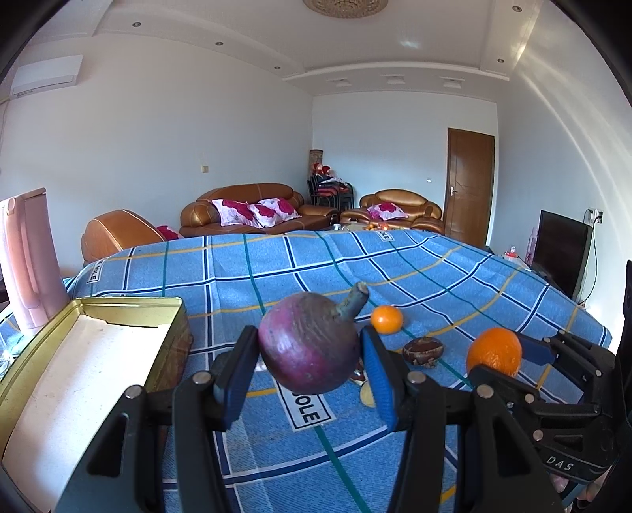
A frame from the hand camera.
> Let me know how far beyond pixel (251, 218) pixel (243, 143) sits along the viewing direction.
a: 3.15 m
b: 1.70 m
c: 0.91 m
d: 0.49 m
d
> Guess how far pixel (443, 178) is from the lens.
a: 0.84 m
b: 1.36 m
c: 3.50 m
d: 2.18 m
c
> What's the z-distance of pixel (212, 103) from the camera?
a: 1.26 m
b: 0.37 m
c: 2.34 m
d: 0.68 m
c
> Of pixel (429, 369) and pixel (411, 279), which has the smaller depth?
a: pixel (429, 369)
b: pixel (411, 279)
a
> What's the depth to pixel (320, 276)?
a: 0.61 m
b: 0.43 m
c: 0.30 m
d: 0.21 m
b
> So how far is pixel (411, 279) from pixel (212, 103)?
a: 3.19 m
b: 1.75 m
a
